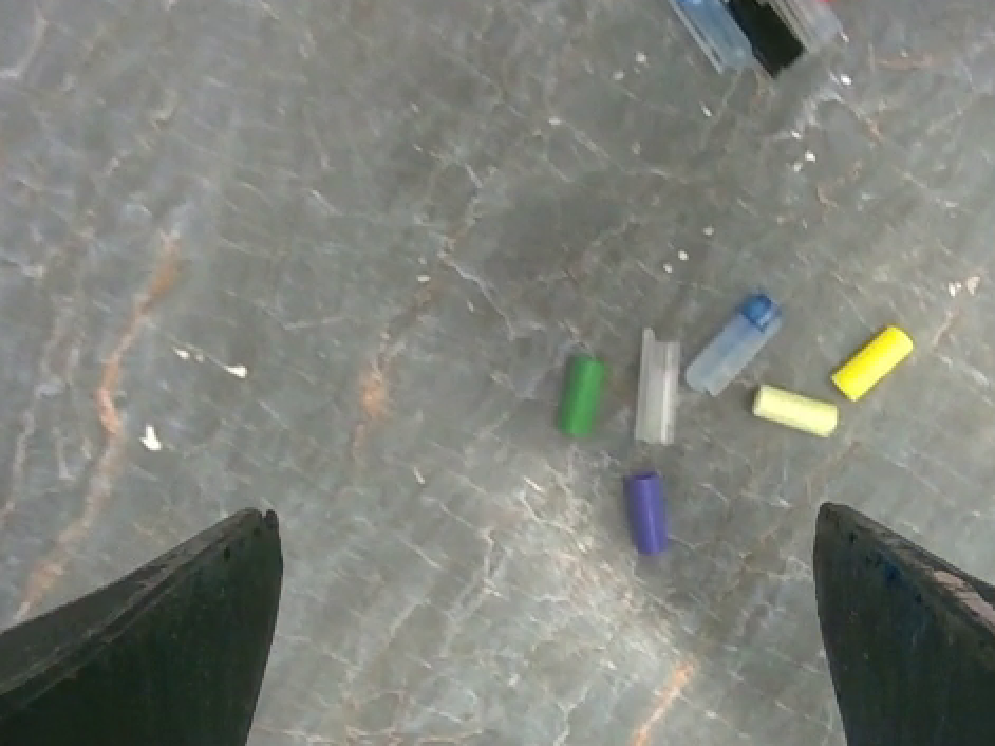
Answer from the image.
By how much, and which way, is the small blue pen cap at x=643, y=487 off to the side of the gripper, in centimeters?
Just about 3.7 centimeters to the right.

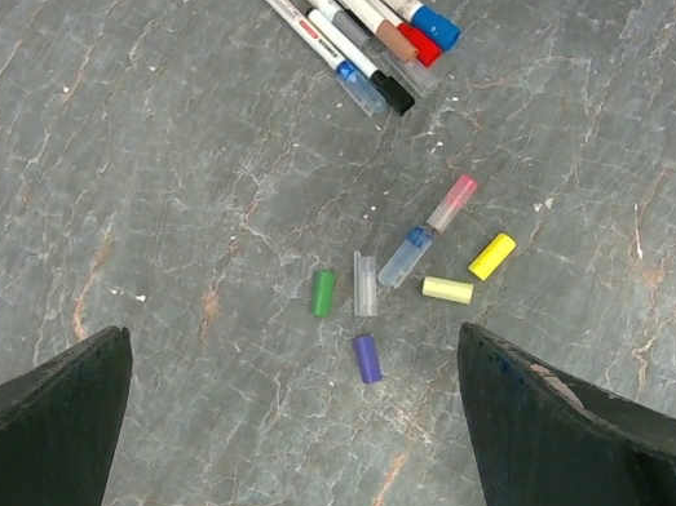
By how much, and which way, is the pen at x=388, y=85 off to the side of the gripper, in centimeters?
Just about 6.3 centimeters to the right.

